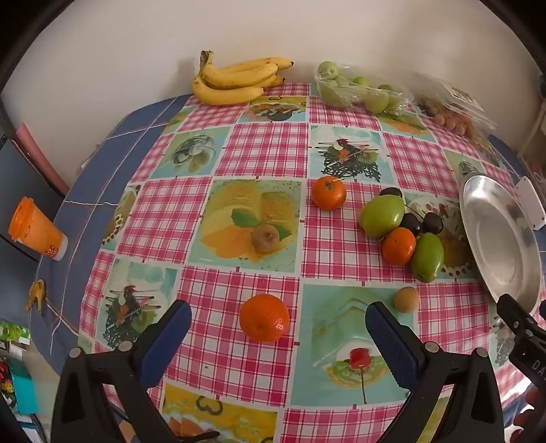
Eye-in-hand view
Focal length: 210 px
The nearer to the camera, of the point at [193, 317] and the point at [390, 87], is the point at [193, 317].
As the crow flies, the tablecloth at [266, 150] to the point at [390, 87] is 32 cm.
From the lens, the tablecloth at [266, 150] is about 28 cm away.
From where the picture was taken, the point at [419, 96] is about 33 cm away.
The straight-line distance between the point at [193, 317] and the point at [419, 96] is 62 cm.
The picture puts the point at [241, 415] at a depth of 14 cm.
